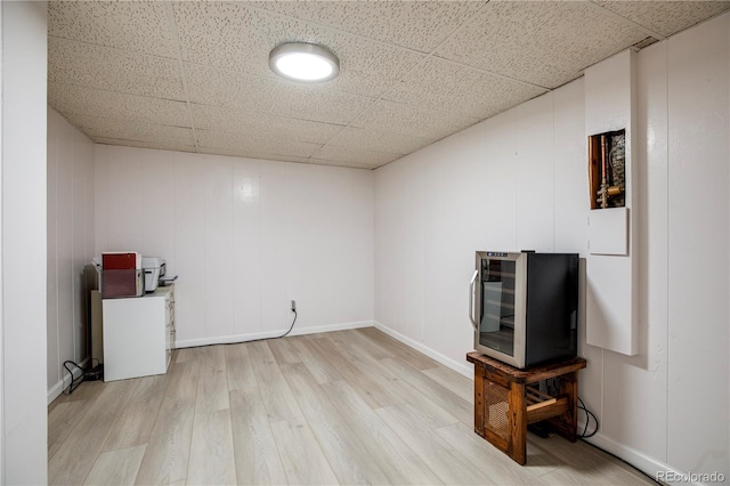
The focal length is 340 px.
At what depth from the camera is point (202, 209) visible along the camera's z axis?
412 cm

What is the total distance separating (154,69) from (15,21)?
34.3 inches

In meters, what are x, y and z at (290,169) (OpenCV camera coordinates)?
(-1.00, -0.99, 4.54)

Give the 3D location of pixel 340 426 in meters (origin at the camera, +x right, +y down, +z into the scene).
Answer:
(-0.17, 1.26, 2.33)

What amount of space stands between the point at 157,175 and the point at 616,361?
460cm

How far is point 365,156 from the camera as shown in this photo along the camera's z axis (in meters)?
4.25

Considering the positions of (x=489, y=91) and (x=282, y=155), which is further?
(x=282, y=155)

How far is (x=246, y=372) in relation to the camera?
327cm

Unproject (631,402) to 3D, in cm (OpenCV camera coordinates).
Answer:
(152, 91, 193)

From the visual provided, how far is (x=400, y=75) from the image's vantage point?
84.8 inches

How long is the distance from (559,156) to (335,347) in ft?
9.93

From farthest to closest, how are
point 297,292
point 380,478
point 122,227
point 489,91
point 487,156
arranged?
point 297,292, point 122,227, point 487,156, point 489,91, point 380,478

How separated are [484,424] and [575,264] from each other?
3.91 ft

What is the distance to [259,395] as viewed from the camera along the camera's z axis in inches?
110

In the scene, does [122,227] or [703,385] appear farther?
[122,227]

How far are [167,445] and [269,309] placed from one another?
7.74 ft

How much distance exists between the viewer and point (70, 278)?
118 inches

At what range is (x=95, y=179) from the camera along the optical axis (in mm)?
3680

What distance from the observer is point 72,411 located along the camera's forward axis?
8.26 feet

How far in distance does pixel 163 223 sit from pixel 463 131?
11.4 ft

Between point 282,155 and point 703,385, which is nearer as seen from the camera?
point 703,385

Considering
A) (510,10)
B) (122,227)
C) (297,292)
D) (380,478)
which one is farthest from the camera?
(297,292)

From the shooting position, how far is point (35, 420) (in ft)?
4.36
